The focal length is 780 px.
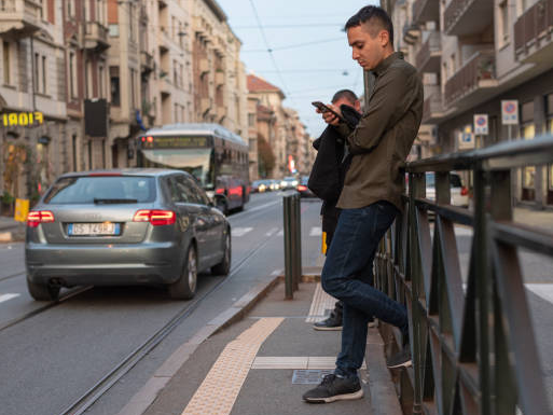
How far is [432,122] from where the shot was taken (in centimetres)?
4751

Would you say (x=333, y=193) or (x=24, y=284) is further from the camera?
(x=24, y=284)

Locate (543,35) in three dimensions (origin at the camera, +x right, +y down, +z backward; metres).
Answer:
(7.07, -4.56, -20.59)

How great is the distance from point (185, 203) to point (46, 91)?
2918 centimetres

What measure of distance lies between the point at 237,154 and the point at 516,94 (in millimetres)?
11097

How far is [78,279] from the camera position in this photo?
8.41m

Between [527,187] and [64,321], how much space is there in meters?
5.28

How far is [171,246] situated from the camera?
8492 millimetres

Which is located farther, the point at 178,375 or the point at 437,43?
the point at 437,43

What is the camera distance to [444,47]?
135 feet

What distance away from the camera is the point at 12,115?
30.1 metres

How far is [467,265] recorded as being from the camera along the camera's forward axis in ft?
7.12

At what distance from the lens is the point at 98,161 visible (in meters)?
43.1

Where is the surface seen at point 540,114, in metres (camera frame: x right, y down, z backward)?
(8.74, -3.07, -25.74)

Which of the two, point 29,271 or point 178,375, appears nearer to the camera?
point 178,375

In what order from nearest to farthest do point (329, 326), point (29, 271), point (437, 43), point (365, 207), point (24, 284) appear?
point (365, 207), point (329, 326), point (29, 271), point (24, 284), point (437, 43)

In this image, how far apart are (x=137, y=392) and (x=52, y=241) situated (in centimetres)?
426

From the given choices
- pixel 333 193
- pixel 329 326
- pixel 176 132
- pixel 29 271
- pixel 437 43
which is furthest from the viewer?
pixel 437 43

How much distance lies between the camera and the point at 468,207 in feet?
7.56

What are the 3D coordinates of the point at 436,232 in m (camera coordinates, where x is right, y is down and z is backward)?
(0.58, 0.09, -2.80)

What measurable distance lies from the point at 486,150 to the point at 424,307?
4.77ft

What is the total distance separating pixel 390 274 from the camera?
5.03 m

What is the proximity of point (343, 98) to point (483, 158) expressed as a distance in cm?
403
